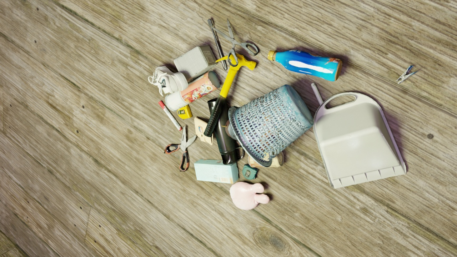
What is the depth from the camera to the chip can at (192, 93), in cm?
119.6
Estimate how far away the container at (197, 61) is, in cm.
114.8
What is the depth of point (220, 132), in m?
1.163
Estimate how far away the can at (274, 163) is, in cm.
114.9
